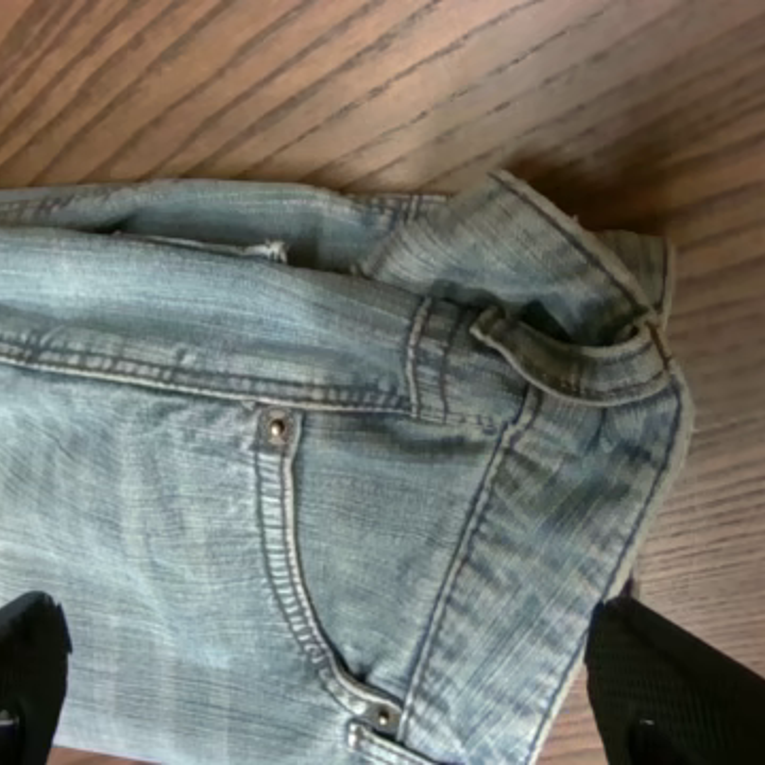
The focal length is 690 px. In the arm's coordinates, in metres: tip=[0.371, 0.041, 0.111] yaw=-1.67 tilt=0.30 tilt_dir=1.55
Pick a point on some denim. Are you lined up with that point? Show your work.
Denim: at (277, 415)
Where the gripper would land: (442, 350)
Gap right in the picture: about -0.049 m
Gap up in the picture: about -0.030 m
Picture right, in the arm's axes = (cos(yaw), sin(yaw)) = (cos(-1.67), sin(-1.67)) = (-0.099, -0.995)
Picture up, in the arm's axes = (-sin(yaw), cos(yaw)) = (0.995, -0.099)
Move = gap right * picture right + gap up * picture up = -0.049 * (-0.099, -0.995) + (-0.030) * (0.995, -0.099) = (-0.025, 0.052) m
Goal = tip + move = (0.371, 0.041) + (-0.025, 0.052) = (0.346, 0.093) m
Length of the move = sqrt((-0.025)^2 + 0.052^2) = 0.058 m
Lined up (within 0.02 m)? 0.058 >= 0.02, so no
